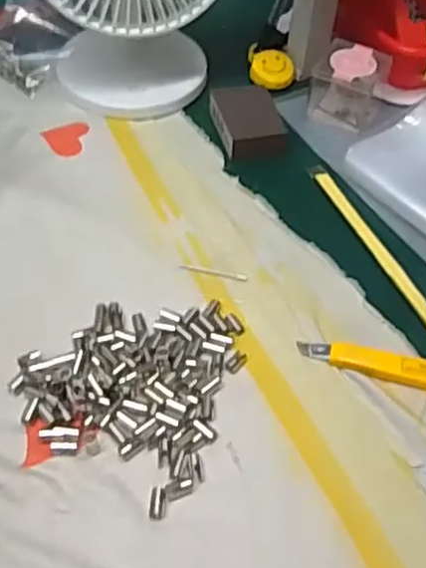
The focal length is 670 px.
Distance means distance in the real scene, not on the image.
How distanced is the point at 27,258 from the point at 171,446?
6.77 inches

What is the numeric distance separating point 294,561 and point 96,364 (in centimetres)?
15.9

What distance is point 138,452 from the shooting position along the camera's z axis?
1.302 feet

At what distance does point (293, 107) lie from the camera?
1.957ft

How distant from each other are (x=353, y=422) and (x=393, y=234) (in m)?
0.166

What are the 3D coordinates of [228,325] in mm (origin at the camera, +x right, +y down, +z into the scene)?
(11, 26, 451)

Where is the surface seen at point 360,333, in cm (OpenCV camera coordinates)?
(10.0, 3.2, 45.3)

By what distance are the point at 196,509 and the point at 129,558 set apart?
41 mm

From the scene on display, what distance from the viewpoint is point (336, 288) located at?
0.476 metres

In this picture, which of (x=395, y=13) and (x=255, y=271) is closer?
(x=255, y=271)

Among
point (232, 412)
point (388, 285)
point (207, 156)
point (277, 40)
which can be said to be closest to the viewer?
point (232, 412)

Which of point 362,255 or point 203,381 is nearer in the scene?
point 203,381

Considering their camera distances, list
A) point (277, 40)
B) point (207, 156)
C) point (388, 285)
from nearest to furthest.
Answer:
point (388, 285), point (207, 156), point (277, 40)

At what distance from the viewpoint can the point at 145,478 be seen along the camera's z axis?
38.9 cm

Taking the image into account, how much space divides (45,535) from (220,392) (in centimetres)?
12.3

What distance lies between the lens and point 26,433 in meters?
0.404

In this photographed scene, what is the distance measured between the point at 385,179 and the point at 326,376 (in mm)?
186

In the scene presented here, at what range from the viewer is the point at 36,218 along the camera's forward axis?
19.48 inches

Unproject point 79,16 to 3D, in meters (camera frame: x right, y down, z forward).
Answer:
(-0.104, -0.209, 0.513)

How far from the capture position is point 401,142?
54.3 centimetres

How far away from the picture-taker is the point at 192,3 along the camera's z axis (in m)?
0.518

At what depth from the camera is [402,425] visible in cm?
40.8

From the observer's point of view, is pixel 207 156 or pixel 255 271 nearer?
pixel 255 271
